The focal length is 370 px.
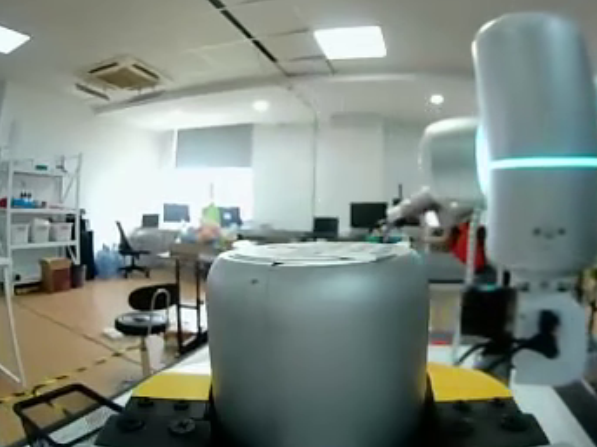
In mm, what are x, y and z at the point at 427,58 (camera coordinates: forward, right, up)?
(3359, 1306, 1704)

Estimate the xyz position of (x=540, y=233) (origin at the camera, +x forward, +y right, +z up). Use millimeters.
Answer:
(207, 159, -9)

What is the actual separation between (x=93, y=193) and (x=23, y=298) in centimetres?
208.3

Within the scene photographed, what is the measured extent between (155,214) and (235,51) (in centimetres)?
327.7

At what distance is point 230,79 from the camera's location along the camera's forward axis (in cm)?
424.0

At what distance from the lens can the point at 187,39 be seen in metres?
3.06

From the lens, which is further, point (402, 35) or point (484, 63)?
point (402, 35)

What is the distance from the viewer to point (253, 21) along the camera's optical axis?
9.206 feet

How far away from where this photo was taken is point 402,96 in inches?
165.68

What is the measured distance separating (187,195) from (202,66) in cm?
220.4

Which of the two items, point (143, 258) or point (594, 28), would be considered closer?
point (594, 28)

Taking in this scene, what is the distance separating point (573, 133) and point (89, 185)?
560.4 centimetres

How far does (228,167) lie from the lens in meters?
5.29

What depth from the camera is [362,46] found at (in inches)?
123.77

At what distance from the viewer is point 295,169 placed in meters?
5.04

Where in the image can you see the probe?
(321, 291)

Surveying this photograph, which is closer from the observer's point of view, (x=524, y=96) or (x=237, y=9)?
(x=524, y=96)

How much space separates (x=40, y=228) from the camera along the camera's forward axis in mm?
3773
